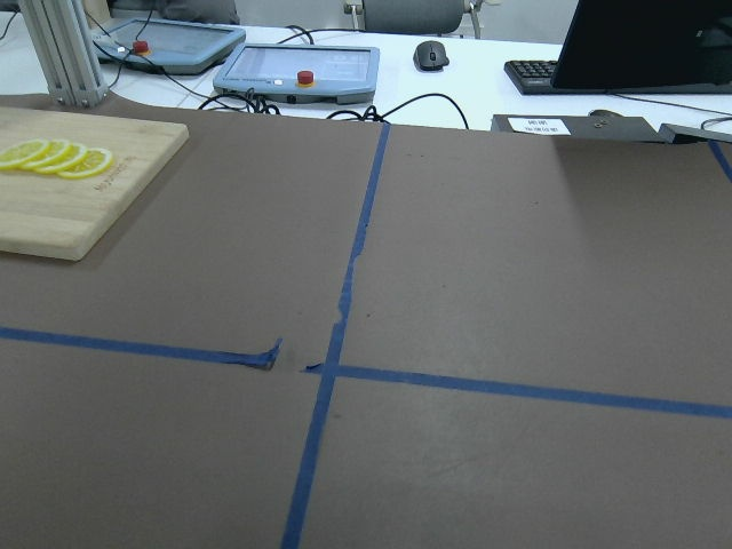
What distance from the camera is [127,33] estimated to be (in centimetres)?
113.5

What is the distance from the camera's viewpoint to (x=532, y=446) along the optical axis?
342mm

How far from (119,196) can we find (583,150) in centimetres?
52.6

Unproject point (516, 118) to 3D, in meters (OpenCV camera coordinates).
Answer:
(0.220, -0.229, 0.783)

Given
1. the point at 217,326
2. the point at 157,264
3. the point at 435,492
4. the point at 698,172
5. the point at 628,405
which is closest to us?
the point at 435,492

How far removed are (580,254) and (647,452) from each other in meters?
0.202

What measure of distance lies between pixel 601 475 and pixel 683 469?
5.4 centimetres

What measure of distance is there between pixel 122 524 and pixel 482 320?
28.3 cm

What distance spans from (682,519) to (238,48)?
107.8 centimetres

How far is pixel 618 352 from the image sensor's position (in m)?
0.403

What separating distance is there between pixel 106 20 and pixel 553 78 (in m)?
1.133

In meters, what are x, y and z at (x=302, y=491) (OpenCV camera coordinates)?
(-0.039, 0.131, 0.316)

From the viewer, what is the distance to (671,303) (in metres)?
0.446

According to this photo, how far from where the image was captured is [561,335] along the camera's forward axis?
0.416m

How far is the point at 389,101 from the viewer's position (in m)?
0.979

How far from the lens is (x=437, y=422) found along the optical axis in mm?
353

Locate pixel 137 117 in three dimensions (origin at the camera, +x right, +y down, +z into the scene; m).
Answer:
(-0.287, -0.194, 0.661)

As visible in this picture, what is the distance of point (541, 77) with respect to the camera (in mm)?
1041

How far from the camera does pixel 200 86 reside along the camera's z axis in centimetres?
100.9

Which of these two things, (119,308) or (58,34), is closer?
(119,308)

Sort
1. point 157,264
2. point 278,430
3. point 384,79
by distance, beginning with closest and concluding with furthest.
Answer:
point 278,430 < point 157,264 < point 384,79

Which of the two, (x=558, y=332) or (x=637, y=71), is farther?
(x=637, y=71)

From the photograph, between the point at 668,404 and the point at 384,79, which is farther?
the point at 384,79
